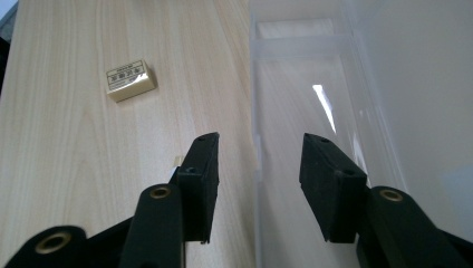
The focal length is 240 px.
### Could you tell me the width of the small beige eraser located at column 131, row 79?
3.3 cm.

